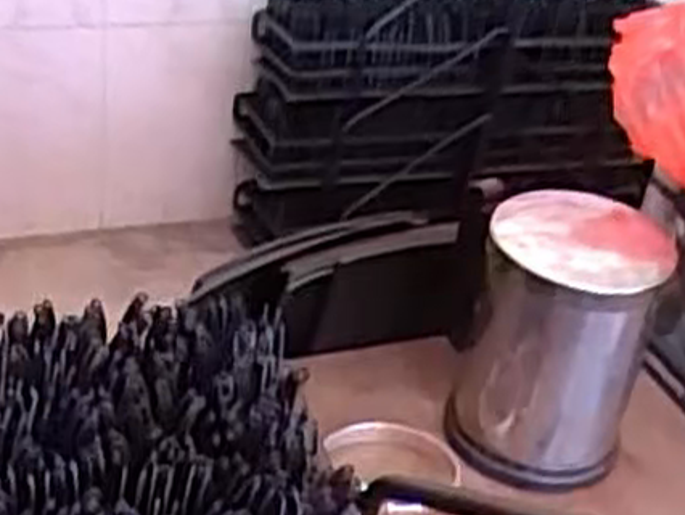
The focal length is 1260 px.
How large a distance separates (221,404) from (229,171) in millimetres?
1330

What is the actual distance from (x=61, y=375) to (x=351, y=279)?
0.728 feet

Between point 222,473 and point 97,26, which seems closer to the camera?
point 222,473

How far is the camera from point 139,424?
1.274ft

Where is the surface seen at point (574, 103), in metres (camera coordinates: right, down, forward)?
(0.313, -0.205, 1.718)

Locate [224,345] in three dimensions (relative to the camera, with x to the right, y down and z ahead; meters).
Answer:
(-0.042, 0.031, 0.440)

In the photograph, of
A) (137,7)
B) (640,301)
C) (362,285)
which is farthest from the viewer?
(137,7)

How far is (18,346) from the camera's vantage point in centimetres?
42.8

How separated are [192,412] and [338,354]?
0.245 meters

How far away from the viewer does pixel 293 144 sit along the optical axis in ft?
5.316

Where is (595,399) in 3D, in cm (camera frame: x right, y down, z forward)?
(11.6, 6.5, 57.1)

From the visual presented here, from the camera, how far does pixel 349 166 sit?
1.674 m

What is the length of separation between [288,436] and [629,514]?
0.774 ft

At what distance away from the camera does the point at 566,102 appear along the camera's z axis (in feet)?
5.643

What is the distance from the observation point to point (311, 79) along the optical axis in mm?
1602

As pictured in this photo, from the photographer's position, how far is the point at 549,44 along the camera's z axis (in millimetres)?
1686

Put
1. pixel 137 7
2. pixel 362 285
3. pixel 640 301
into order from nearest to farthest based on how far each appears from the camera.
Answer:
pixel 640 301
pixel 362 285
pixel 137 7

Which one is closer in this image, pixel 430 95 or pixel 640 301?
pixel 640 301

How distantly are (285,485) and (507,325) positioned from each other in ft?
0.661

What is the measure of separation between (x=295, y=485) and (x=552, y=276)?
0.628 feet

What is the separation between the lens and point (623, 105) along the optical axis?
0.574 metres

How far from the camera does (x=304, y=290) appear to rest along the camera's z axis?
24.05 inches

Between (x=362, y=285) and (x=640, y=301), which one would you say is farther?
(x=362, y=285)
